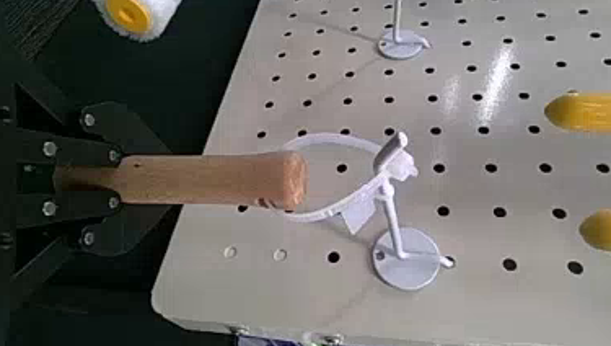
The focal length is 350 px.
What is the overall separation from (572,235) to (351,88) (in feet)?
0.53

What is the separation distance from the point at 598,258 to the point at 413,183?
3.71 inches

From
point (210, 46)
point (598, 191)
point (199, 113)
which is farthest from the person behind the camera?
point (210, 46)

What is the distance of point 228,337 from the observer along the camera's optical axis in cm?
20.4

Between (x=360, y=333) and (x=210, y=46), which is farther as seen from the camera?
(x=210, y=46)

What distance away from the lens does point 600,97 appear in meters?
0.10

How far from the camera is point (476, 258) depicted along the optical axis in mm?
171

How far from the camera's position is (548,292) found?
15.6 centimetres

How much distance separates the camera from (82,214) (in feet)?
0.33

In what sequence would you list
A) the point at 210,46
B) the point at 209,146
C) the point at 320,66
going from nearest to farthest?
1. the point at 209,146
2. the point at 320,66
3. the point at 210,46

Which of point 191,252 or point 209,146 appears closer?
point 191,252

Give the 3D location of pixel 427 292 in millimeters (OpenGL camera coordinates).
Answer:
(59, -58, -166)

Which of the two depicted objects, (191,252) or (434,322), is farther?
(191,252)

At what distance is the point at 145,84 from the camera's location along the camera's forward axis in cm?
34.0

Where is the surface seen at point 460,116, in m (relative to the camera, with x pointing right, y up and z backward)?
(0.100, 0.036, -0.225)

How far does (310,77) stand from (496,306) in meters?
0.20

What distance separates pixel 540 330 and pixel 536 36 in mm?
212

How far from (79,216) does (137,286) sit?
12.8cm

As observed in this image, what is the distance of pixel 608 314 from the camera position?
14.7 centimetres

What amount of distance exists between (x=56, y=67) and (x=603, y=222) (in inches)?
18.54

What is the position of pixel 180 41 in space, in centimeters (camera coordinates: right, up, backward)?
(-13.0, 13.6, -37.1)

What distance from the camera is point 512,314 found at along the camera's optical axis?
0.506ft

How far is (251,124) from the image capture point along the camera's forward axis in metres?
0.25
